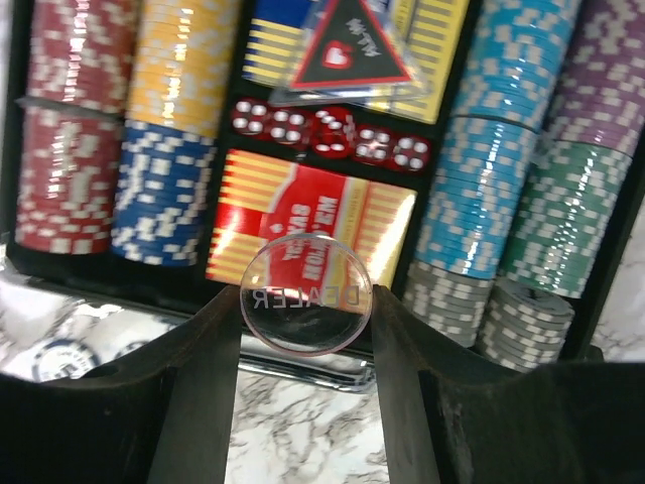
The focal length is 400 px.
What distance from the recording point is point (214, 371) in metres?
0.075

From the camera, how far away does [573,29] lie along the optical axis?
173 mm

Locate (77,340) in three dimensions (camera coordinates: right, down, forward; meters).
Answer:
(-0.148, 0.057, 0.233)

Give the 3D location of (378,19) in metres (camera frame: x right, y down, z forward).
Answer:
(0.023, -0.096, 0.168)

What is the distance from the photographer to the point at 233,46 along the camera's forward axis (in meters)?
0.177

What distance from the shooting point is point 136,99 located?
0.167m

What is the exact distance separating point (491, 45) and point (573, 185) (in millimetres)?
70

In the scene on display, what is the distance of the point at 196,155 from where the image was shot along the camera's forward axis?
17.5 cm

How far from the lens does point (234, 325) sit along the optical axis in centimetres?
10.6

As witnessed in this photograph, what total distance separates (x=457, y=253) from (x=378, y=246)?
0.037 meters

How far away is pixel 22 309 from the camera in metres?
0.230

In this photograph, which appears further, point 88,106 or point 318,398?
point 318,398

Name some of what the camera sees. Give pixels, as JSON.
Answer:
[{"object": "card boxes", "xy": [312, 227]}, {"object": "clear dealer button", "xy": [305, 282]}]

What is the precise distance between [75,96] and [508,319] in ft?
0.714

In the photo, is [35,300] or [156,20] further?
[35,300]

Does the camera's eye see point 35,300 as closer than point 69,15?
No

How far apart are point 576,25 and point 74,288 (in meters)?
0.261

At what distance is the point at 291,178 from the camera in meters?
0.189
